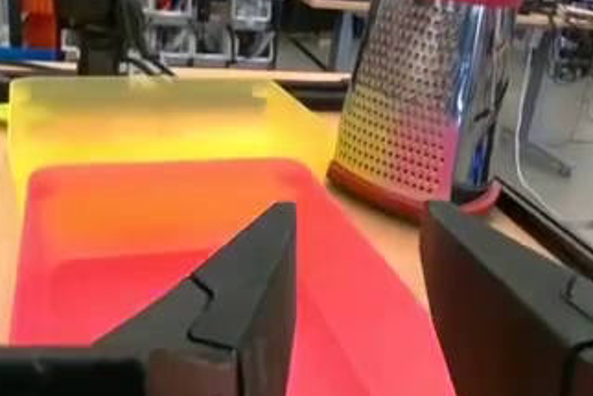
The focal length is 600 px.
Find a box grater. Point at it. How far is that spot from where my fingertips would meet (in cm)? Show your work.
Where the fingertips would meet: at (358, 222), depth ≈ 10.9 cm
Box grater: at (417, 131), depth ≈ 50.6 cm
Forward = object depth - fingertip depth = 50.6 - 10.9 = 39.7 cm
Right of the fingertips ≈ 8.8 cm
Down from the fingertips ≈ -1.0 cm
Total distance = √(forward² + right² + down²) = √(39.7² + 8.8² + (-1.0)²) = 40.7 cm
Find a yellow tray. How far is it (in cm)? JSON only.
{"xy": [85, 120], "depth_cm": 59.7}
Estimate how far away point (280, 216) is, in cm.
9.8
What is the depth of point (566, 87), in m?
4.59
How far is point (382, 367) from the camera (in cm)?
31.8
